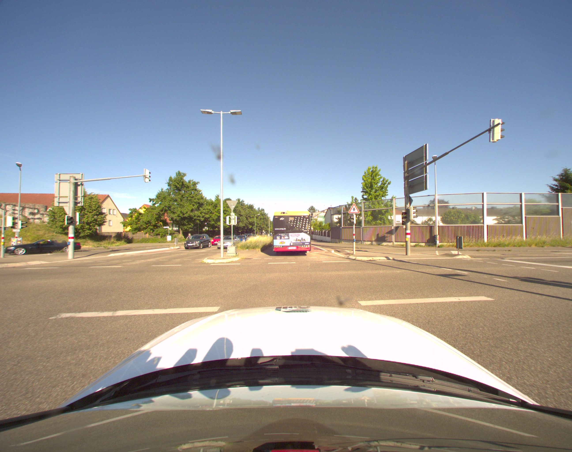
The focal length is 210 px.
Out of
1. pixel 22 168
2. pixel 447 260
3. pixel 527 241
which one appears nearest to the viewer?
pixel 447 260

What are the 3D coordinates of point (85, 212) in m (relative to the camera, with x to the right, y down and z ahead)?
(-25.21, -1.50, 26.41)

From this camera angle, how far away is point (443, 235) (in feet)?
70.1

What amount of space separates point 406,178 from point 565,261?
8343mm

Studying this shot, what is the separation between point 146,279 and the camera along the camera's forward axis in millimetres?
7670

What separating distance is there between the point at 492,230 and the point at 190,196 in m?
44.5

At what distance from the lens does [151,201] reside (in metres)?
37.9

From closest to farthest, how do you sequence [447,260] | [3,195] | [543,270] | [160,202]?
[543,270] < [447,260] < [160,202] < [3,195]

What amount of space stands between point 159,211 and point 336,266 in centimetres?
4015

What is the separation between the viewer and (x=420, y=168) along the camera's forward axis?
1285 cm

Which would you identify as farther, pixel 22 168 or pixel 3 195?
pixel 3 195

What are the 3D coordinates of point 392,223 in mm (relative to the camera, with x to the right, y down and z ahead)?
(11723, -111, 24365)

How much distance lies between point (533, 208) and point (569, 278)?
21306mm

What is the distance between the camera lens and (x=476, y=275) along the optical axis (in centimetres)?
729

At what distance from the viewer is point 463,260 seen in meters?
11.3

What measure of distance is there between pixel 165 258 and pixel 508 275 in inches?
713

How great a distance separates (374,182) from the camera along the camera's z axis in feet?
90.9

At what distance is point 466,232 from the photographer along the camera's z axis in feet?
68.4

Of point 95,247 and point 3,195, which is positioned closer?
point 95,247

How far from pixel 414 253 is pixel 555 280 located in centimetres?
1029

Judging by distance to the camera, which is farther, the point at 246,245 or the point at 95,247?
the point at 95,247

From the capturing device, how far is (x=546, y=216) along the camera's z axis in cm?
2093

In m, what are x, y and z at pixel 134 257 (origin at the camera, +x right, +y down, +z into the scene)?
(-12.27, 2.51, 16.93)
